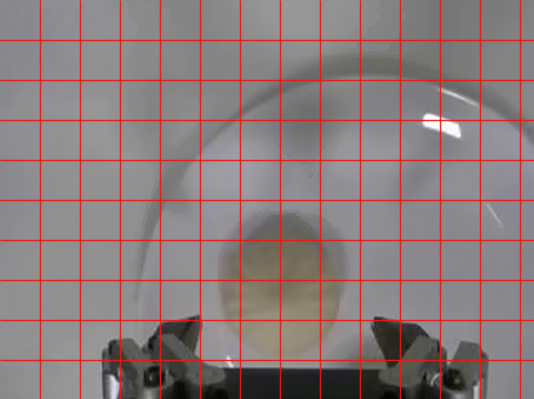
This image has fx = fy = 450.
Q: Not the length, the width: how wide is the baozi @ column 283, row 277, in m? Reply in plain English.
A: Around 0.090 m, I'd say.
